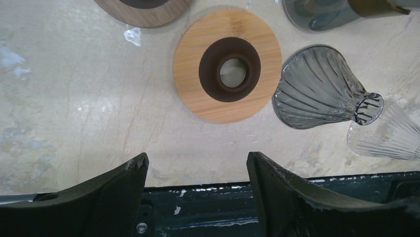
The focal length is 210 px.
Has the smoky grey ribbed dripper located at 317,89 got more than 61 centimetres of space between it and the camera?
No

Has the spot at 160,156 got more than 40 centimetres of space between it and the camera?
No

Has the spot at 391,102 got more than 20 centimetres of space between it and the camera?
Yes

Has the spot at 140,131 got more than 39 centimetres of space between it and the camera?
No

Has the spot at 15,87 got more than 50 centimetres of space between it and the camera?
No

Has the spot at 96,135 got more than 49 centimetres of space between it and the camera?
No

